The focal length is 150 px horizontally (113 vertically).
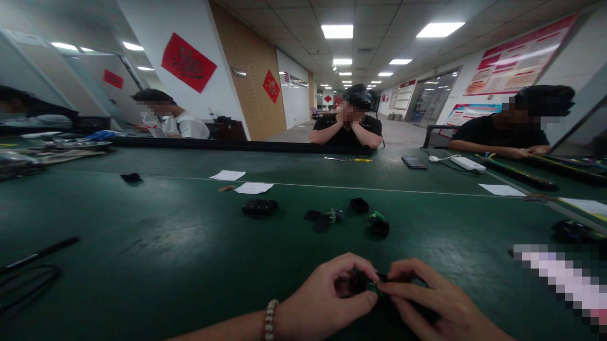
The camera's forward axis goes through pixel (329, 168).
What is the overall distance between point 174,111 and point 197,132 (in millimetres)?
285

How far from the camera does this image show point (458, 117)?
3.741m

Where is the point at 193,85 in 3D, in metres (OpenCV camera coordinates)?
(-2.040, -1.649, 2.283)

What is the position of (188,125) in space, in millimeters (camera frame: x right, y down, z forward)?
(-1216, -491, 1314)

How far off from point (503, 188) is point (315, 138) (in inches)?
34.76

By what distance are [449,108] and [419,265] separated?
5.552 meters

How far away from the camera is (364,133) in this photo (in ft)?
3.081

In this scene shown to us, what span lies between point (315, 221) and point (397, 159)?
0.626m

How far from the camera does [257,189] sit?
497mm

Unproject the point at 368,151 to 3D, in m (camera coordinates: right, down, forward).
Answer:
(0.230, -0.127, 0.901)

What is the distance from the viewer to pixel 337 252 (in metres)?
0.301

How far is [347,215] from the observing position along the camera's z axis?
15.50 inches

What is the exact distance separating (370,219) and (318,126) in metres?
0.894

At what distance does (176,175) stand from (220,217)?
0.391m

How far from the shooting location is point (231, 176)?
1.929 feet

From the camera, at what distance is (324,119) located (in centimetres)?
103.9

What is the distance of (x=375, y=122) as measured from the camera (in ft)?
3.427

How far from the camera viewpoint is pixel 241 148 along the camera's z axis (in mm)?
845
